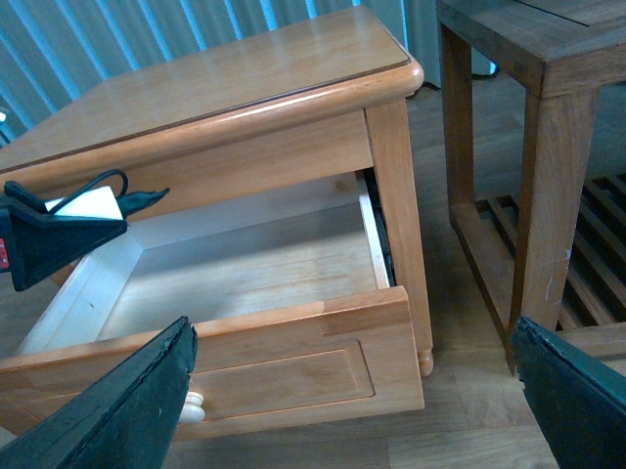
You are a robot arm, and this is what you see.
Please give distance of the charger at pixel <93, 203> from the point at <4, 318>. It comes to 1.055 metres.
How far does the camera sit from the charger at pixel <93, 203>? Approximately 0.278 metres.
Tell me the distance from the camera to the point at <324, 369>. Its depth is about 0.302 metres.
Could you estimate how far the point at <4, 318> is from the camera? 1.047 metres or so.
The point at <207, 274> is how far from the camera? It's about 0.504 metres away.
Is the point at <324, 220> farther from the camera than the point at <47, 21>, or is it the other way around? The point at <47, 21> is more distant.
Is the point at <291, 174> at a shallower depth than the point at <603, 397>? no
